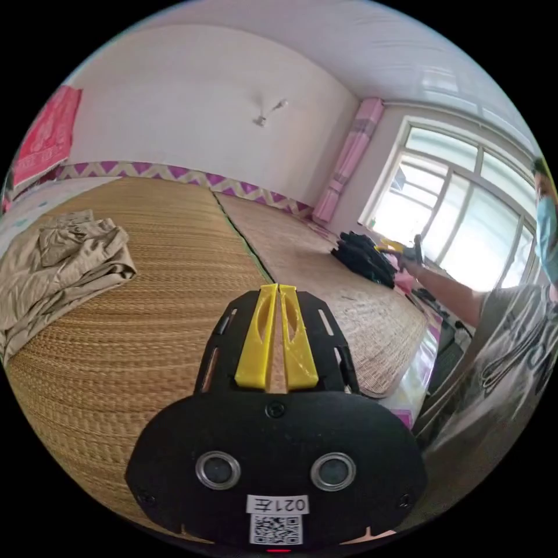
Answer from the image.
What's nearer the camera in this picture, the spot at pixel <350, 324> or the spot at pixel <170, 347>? The spot at pixel <170, 347>.
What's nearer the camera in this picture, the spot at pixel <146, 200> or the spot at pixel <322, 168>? The spot at pixel <146, 200>.
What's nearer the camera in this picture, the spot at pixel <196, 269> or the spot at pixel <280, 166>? The spot at pixel <196, 269>.
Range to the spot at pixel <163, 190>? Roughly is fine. 1114 millimeters.
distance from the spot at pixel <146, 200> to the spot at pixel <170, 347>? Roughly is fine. 1122 millimeters.
